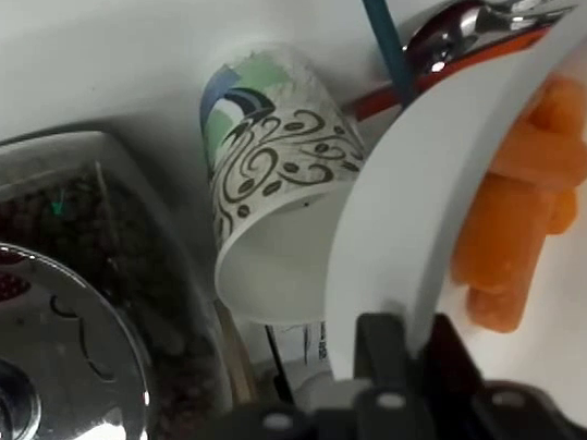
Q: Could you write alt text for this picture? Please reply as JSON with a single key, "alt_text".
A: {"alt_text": "A patterned paper cup lying on its side on a white surface, beside a white bowl of orange pieces and a clear container with a shiny lid"}
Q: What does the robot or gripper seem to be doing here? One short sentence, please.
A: It seems to be holding or reaching for the white bowl with the orange pieces in it.
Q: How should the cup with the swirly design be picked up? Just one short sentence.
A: Grip it gently around its sides, since it looks like thin paper that could crush easily.
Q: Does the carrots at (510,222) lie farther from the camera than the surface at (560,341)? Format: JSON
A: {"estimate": false}
